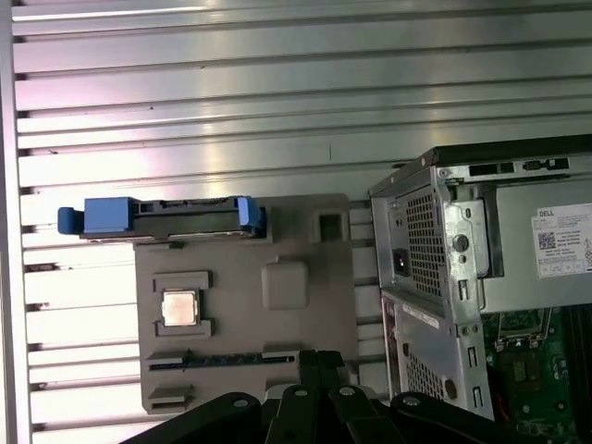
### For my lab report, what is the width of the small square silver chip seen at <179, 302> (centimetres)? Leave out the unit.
3.4

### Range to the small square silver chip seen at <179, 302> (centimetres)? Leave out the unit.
35.2

